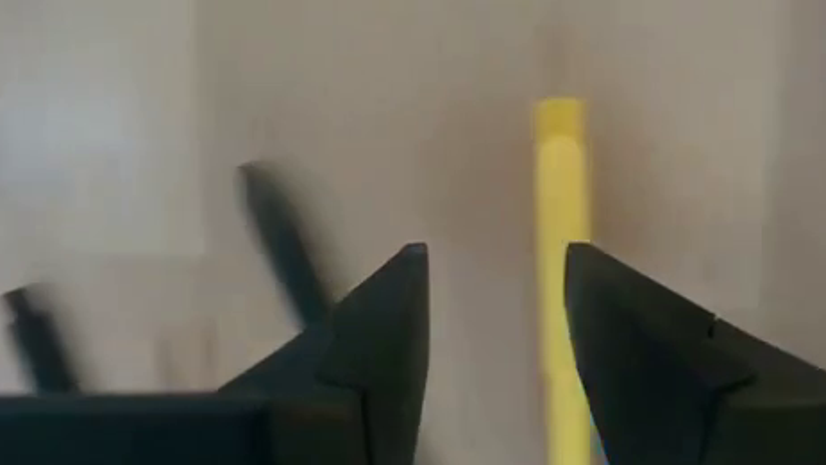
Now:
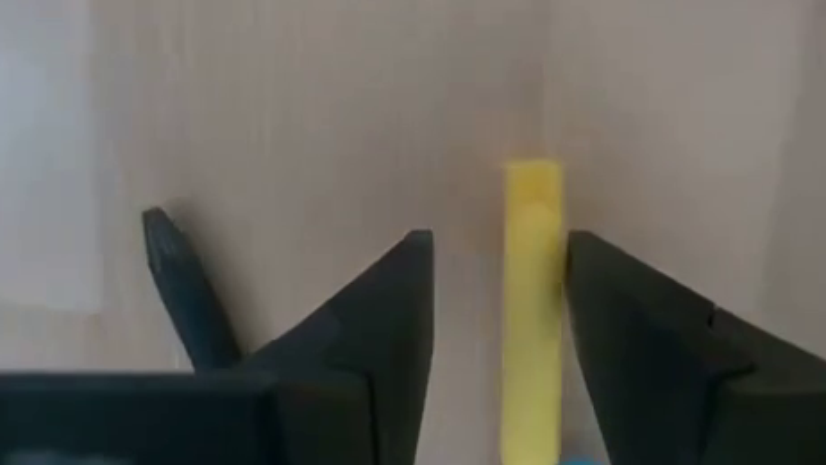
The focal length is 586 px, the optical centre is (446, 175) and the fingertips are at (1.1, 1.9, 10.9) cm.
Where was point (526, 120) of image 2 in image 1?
[550, 69]
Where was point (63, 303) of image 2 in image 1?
[179, 251]
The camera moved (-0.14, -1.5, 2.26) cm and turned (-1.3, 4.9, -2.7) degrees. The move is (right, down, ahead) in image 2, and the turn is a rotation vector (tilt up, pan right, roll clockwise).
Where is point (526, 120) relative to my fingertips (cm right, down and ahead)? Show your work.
Same point in image 1: (550, 69)
Lens distortion: small
Without the rotation = (550, 69) rotated by (1.3, -4.9, 2.7) degrees = (504, 60)
Shift in y = 60 - 120 = -60 px
Pixels from centre = 60 - 175 = -115 px
Depth = (focal length * move down - pixels from centre * move ahead) / shift = (586 * (-1.5) - (-115) * 2.26) / (-60) = (-879 - (-259.9)) / (-60) = -619.1 / (-60) = 10.3 cm
Right of the camera = (x - centre x) * depth / focal length = (526 - 446) * 10.3 / 586 = 1.4 cm
Down from the camera = (y - centre y) * depth / focal length = (120 - 175) * 10.3 / 586 = -1.0 cm
From the fingertips = (right, down, depth) - fingertips = (1.4, -1.0, 10.3) - (1.1, 1.9, 10.9) = (0.3, -2.9, -0.6) cm
If I closed now, would that point be between the fingertips? no
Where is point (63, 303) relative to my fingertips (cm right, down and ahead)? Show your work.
Same point in image 1: (179, 251)
Lens distortion: small
Without the rotation = (179, 251) rotated by (1.3, -4.9, 2.7) degrees = (113, 226)
Shift in y = 226 - 303 = -77 px
Pixels from centre = 226 - 175 = 51 px
Depth = (focal length * move down - pixels from centre * move ahead) / shift = (586 * (-1.5) - 51 * 2.26) / (-77) = (-879 - 115.26) / (-77) = -994.26 / (-77) = 12.9 cm
Right of the camera = (x - centre x) * depth / focal length = (63 - 446) * 12.9 / 586 = -8.4 cm
Down from the camera = (y - centre y) * depth / focal length = (303 - 175) * 12.9 / 586 = 2.8 cm
From the fingertips = (right, down, depth) - fingertips = (-8.4, 2.8, 12.9) - (1.1, 1.9, 10.9) = (-9.5, 0.9, 2.0) cm
If I closed now, would that point be between the fingertips? no
